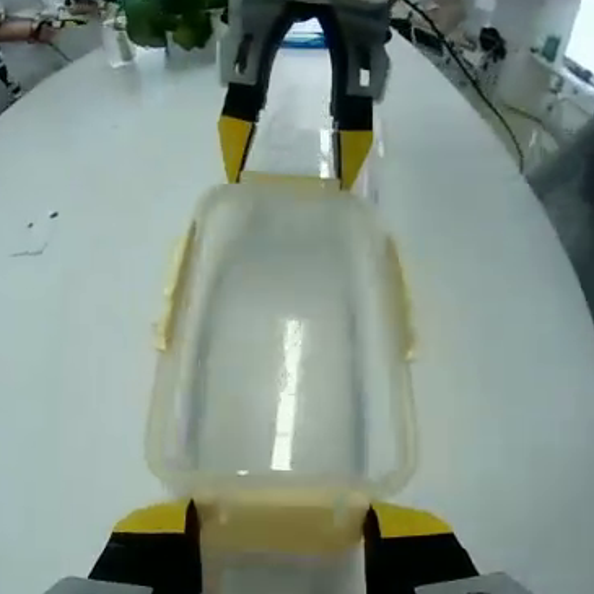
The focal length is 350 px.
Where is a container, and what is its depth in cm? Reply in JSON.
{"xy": [280, 412], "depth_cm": 19.7}
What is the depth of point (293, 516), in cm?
10.5
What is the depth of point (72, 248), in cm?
27.9
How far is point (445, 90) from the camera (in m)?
0.508
